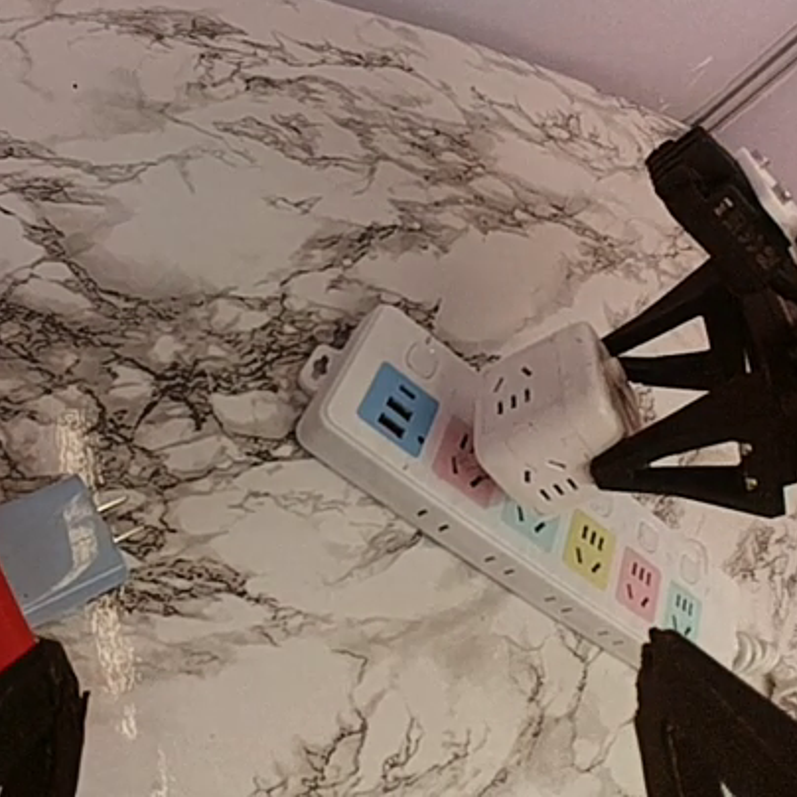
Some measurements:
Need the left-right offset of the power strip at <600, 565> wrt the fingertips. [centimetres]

right 12.4

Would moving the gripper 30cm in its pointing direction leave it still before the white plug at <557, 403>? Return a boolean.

False

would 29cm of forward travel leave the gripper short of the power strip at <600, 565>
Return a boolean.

False

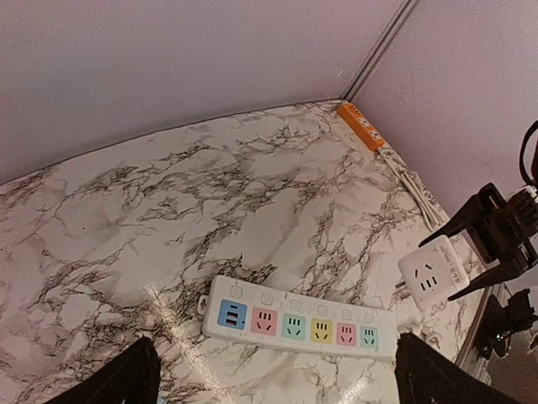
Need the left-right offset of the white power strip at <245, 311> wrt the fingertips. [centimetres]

left 3.7

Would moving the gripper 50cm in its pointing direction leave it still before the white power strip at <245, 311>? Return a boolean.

False

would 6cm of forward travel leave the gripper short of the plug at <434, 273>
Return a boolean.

True

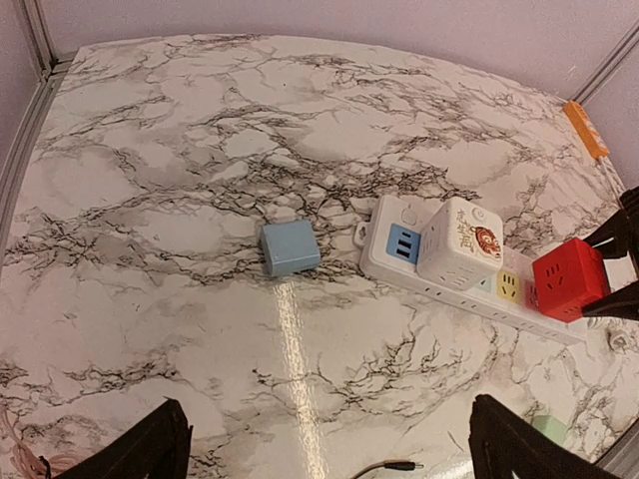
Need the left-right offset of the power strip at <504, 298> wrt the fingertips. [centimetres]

right 17.8

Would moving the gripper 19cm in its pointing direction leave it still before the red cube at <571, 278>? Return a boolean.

False

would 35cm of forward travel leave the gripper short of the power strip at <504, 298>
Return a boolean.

False

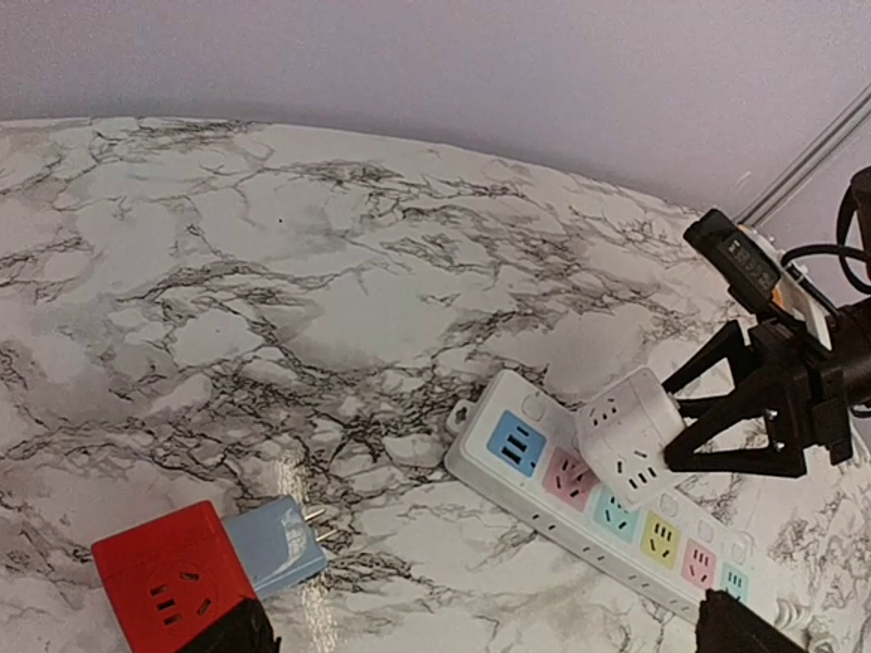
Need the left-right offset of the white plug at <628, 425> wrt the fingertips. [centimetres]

right 7.8

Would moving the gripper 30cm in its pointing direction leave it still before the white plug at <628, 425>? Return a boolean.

False

